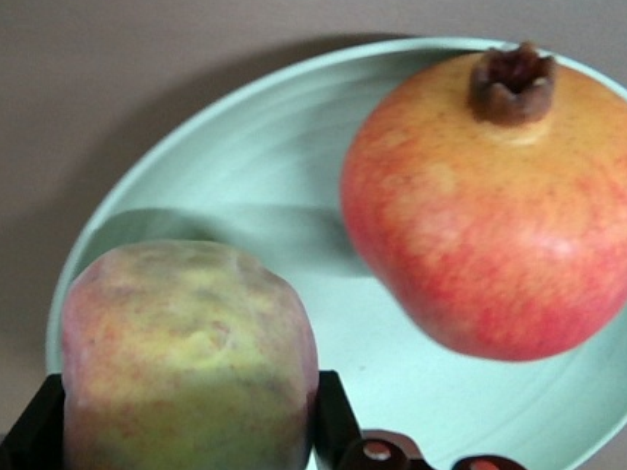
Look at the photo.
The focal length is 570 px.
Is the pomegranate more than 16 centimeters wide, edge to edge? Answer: No
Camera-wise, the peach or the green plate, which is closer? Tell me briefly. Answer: The closer one is the peach.
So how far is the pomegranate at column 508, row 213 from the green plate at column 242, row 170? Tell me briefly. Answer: It comes to 7.9 centimeters.
